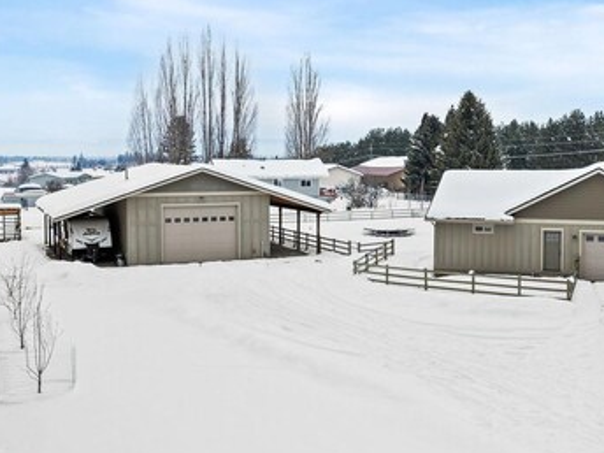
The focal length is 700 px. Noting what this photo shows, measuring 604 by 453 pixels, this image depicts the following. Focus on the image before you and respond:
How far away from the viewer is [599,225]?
1055 inches

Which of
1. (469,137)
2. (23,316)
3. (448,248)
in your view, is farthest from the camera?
(469,137)

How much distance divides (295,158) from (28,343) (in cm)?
5630

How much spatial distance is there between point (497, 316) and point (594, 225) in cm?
810

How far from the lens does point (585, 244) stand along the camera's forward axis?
27.1 meters

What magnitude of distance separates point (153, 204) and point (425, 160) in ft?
173

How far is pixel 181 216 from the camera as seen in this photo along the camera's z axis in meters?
30.6

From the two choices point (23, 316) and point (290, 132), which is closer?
point (23, 316)

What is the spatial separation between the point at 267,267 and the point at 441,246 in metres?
7.33

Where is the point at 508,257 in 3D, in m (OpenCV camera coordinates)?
(8.50, 1.26, 28.23)

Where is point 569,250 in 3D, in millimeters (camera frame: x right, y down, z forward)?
(10736, 954, 27261)

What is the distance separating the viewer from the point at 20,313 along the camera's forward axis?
1847cm

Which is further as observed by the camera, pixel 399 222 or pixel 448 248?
pixel 399 222

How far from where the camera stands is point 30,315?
19101 millimetres

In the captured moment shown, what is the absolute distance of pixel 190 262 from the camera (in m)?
30.7

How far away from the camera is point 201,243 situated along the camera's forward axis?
31.0m

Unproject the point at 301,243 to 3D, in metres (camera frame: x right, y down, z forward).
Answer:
(0.02, 0.88, 37.87)

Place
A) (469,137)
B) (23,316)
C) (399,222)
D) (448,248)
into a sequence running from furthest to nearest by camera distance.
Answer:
(469,137)
(399,222)
(448,248)
(23,316)

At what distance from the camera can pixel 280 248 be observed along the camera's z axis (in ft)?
118

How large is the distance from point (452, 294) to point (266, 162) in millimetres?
45667

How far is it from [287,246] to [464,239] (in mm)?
11600

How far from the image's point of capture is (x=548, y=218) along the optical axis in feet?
90.2

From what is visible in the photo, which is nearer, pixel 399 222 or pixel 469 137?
pixel 399 222
